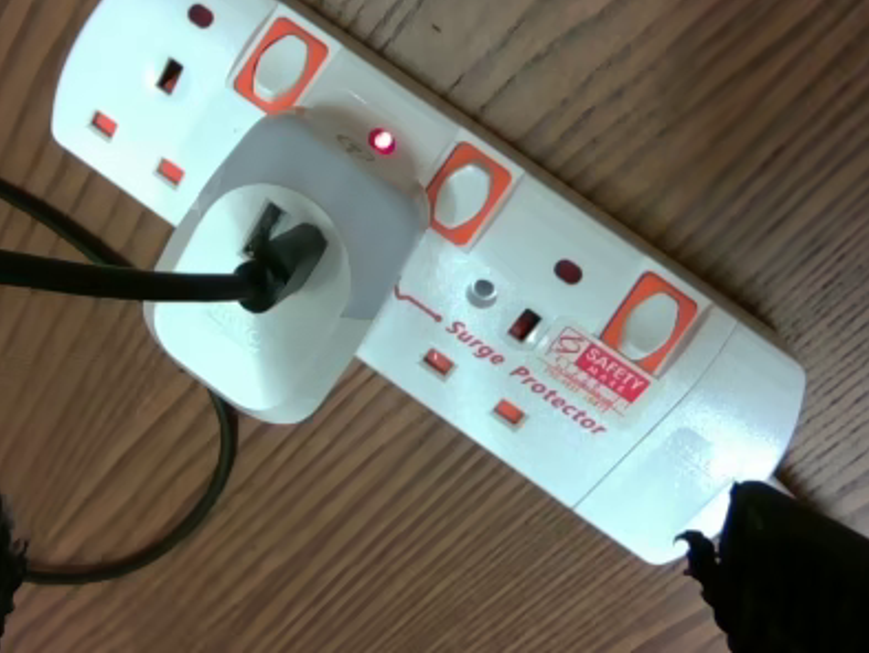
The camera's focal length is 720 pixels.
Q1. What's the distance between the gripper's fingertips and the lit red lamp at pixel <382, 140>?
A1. around 4.0 inches

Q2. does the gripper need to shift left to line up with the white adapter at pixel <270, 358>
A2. yes

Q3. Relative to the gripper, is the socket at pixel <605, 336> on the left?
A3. no

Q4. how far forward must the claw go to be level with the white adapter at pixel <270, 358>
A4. around 2.4 inches

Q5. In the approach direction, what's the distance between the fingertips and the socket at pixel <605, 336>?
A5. around 3.0 inches

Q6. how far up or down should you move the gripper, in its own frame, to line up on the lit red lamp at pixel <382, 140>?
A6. 0.9 inches up

